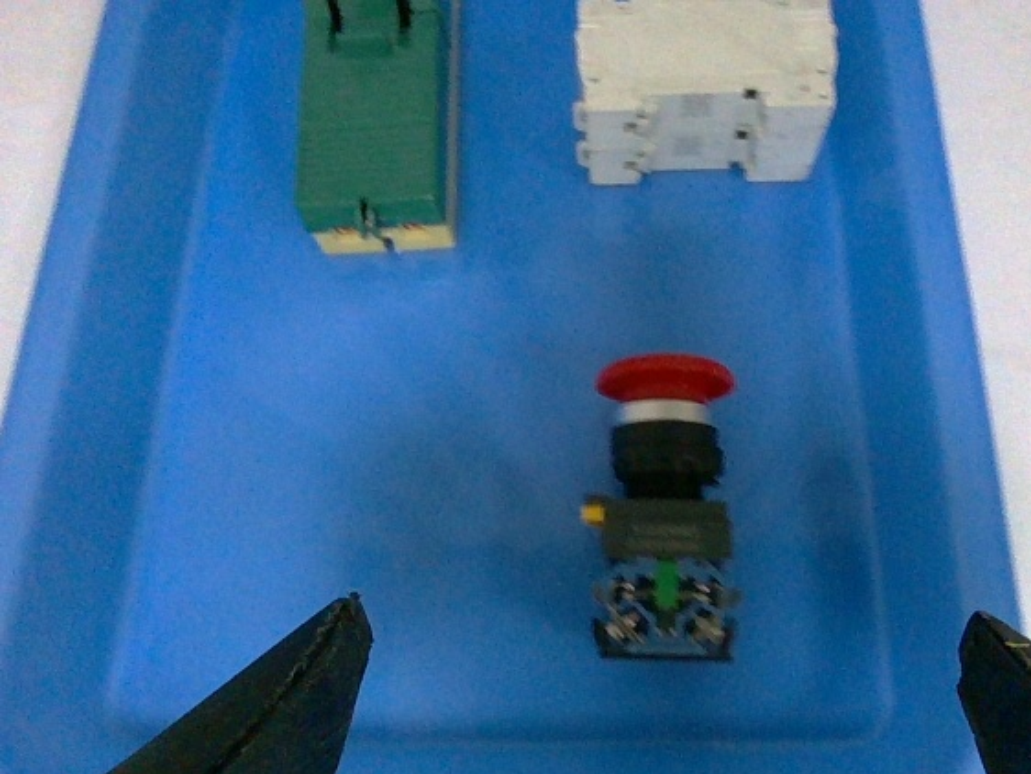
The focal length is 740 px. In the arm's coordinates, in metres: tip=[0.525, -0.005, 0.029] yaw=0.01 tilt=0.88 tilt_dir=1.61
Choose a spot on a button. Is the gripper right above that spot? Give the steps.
Button: pixel (665, 505)
Going straight down, the gripper lands at: (631, 652)
Offset right in the image ≈ 0.007 m
Offset up in the image ≈ 0.034 m
Image right, in the arm's axes = (cos(yaw), sin(yaw)) = (cos(0.01), sin(0.01)) = (1.000, 0.010)
Image up, in the arm's axes = (-sin(yaw), cos(yaw)) = (-0.010, 1.000)
Move = offset right * image right + offset up * image up = 0.007 * (1.000, 0.010) + 0.034 * (-0.010, 1.000) = (0.007, 0.034) m
Target = tip + move = (0.525, -0.005) + (0.007, 0.034) = (0.532, 0.029) m
Distance to move = sqrt(0.007^2 + 0.034^2) = 0.035 m
Lined up (within 0.02 m)? 0.035 >= 0.02, so no
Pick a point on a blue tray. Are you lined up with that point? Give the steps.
Blue tray: pixel (219, 549)
Going straight down, the gripper lands at: (631, 652)
Offset right in the image ≈ -0.119 m
Offset up in the image ≈ 0.029 m
Image right, in the arm's axes = (cos(yaw), sin(yaw)) = (cos(0.01), sin(0.01)) = (1.000, 0.010)
Image up, in the arm's axes = (-sin(yaw), cos(yaw)) = (-0.010, 1.000)
Move = offset right * image right + offset up * image up = -0.119 * (1.000, 0.010) + 0.029 * (-0.010, 1.000) = (-0.119, 0.028) m
Target = tip + move = (0.525, -0.005) + (-0.119, 0.028) = (0.406, 0.023) m
Distance to move = sqrt((-0.119)^2 + 0.028^2) = 0.122 m
Lined up (within 0.02 m)? 0.122 >= 0.02, so no
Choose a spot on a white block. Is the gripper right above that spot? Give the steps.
White block: pixel (707, 85)
Going straight down, the gripper lands at: (631, 652)
Offset right in the image ≈ 0.022 m
Offset up in the image ≈ 0.153 m
Image right, in the arm's axes = (cos(yaw), sin(yaw)) = (cos(0.01), sin(0.01)) = (1.000, 0.010)
Image up, in the arm's axes = (-sin(yaw), cos(yaw)) = (-0.010, 1.000)
Move = offset right * image right + offset up * image up = 0.022 * (1.000, 0.010) + 0.153 * (-0.010, 1.000) = (0.020, 0.153) m
Target = tip + move = (0.525, -0.005) + (0.020, 0.153) = (0.545, 0.148) m
Distance to move = sqrt(0.020^2 + 0.153^2) = 0.154 m
Lined up (within 0.02 m)? 0.154 >= 0.02, so no
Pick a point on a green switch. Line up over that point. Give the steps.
Green switch: pixel (382, 138)
Going straight down, the gripper lands at: (631, 652)
Offset right in the image ≈ -0.073 m
Offset up in the image ≈ 0.144 m
Image right, in the arm's axes = (cos(yaw), sin(yaw)) = (cos(0.01), sin(0.01)) = (1.000, 0.010)
Image up, in the arm's axes = (-sin(yaw), cos(yaw)) = (-0.010, 1.000)
Move = offset right * image right + offset up * image up = -0.073 * (1.000, 0.010) + 0.144 * (-0.010, 1.000) = (-0.074, 0.143) m
Target = tip + move = (0.525, -0.005) + (-0.074, 0.143) = (0.451, 0.138) m
Distance to move = sqrt((-0.074)^2 + 0.143^2) = 0.161 m
Lined up before moving (within 0.02 m)? 0.161 >= 0.02, so no
